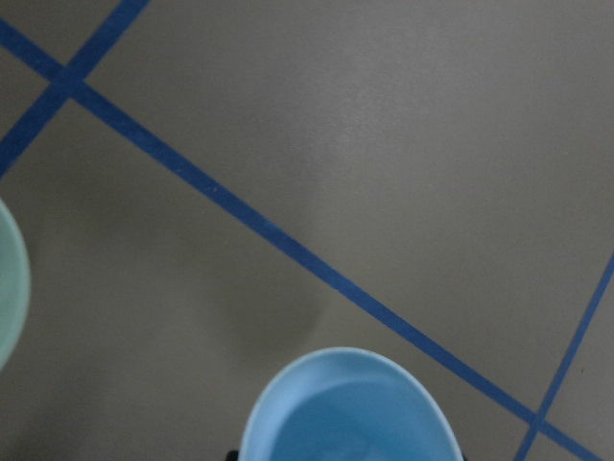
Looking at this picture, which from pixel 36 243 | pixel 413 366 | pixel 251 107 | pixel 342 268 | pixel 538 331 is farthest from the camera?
pixel 538 331

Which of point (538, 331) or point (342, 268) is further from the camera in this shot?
point (538, 331)

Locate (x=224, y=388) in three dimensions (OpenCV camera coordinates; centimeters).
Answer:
(-4.6, 8.9, 24.7)

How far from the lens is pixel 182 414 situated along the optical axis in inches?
9.38

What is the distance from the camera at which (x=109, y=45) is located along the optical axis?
21.7 cm

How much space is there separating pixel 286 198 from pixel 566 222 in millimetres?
238

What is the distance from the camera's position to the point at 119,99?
220mm

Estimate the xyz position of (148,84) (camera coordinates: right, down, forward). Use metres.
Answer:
(-0.081, -0.073, 0.225)

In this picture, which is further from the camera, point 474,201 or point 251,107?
point 474,201

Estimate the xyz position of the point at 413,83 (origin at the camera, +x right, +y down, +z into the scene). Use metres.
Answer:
(0.069, -0.095, 0.288)

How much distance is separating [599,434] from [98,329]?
0.408 meters

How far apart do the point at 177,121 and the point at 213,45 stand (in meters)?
0.046

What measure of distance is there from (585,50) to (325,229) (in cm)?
26.9

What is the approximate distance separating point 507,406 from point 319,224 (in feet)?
0.689

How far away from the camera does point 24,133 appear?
0.669ft

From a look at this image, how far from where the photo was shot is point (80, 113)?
0.698 ft

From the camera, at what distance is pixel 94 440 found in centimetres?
22.1

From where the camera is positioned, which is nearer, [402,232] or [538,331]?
[402,232]

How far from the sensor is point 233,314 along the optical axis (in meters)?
0.247

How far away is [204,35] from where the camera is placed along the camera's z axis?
0.234 meters

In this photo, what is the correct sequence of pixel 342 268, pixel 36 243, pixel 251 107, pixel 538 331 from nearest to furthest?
pixel 36 243, pixel 251 107, pixel 342 268, pixel 538 331

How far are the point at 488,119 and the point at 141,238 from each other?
9.69 inches

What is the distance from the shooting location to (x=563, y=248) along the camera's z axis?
1.152 feet
